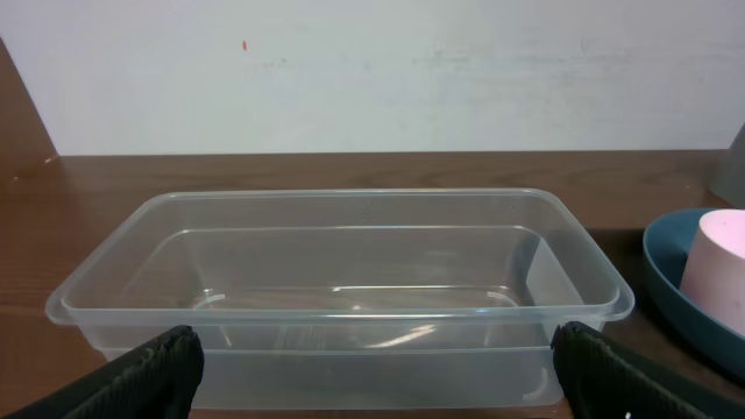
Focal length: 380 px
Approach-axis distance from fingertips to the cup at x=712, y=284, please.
~13.8 centimeters
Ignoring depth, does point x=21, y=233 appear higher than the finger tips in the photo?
yes
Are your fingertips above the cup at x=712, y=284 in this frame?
no
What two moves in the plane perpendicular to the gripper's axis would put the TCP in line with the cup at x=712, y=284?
23.2 centimeters to the right and 8.7 centimeters down
